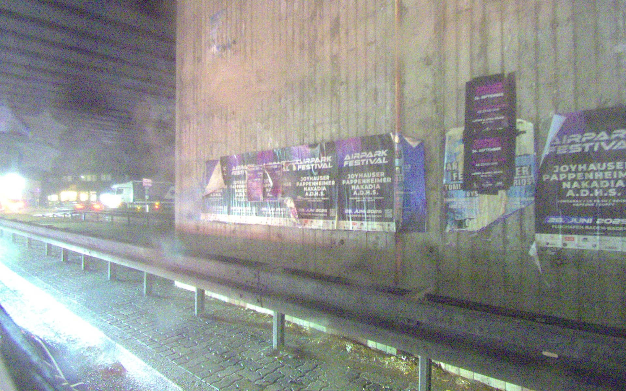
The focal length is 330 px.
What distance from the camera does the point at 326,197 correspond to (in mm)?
3219

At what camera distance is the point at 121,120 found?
1462cm

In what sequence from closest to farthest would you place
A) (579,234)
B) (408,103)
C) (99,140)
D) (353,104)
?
(579,234)
(408,103)
(353,104)
(99,140)

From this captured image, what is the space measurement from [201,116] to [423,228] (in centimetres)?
341

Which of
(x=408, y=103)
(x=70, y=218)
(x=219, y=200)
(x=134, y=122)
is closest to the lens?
(x=408, y=103)

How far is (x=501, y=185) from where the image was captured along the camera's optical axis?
7.37 ft

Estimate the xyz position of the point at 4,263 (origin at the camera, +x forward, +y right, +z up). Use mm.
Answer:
(7126, -6655, -1463)

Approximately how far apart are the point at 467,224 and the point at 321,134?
5.19 feet

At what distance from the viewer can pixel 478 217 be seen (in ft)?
7.70

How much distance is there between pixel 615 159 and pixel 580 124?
271 millimetres

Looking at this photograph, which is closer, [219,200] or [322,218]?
[322,218]

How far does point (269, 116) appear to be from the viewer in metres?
3.78

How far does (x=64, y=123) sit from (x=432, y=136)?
1779cm

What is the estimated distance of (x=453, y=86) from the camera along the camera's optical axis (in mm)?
2486

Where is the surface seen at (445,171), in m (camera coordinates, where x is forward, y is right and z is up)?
(2.54, 1.08, 0.17)

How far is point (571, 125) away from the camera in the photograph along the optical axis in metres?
2.02

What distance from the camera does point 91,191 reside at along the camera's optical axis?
57253 mm

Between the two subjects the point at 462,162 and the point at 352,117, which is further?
the point at 352,117

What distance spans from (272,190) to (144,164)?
108 ft

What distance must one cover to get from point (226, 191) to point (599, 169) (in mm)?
3612

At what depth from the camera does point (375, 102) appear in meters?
2.90

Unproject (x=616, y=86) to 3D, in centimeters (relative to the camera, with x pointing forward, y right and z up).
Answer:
(191, 181, 62)

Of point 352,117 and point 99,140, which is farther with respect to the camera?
point 99,140
